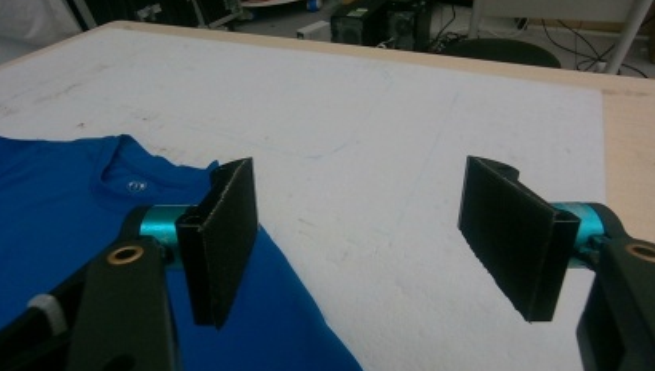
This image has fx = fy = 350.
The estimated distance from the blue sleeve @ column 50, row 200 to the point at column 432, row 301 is 31.0 centimeters.
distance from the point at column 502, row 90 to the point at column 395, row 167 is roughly 16.4 centimeters
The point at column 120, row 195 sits 27.3 centimeters from the camera.
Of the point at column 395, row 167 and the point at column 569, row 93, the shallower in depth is the point at column 395, row 167.
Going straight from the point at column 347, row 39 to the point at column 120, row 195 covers 149.9 centimeters.
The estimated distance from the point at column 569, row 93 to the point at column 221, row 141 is 34.1 centimeters.
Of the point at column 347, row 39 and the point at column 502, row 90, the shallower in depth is the point at column 502, row 90.
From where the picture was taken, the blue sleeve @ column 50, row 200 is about 28.7 centimeters away.
